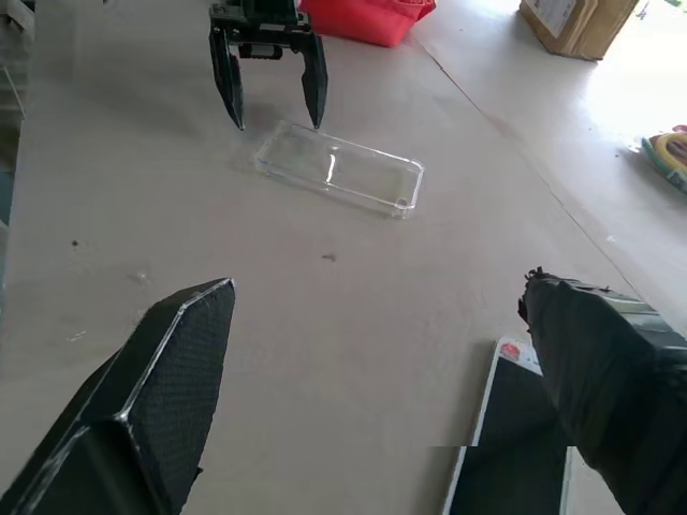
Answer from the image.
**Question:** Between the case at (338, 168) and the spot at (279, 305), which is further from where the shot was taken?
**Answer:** The case at (338, 168), I'd say.

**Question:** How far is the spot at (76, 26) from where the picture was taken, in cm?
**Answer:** Approximately 40.4 cm.

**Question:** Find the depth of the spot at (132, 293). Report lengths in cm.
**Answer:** Roughly 23.3 cm.

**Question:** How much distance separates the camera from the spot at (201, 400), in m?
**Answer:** 0.080 m.

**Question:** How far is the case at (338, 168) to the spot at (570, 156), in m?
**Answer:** That's roughly 0.236 m.

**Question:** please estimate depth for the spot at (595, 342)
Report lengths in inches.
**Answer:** The camera is 2.9 in from the spot at (595, 342).

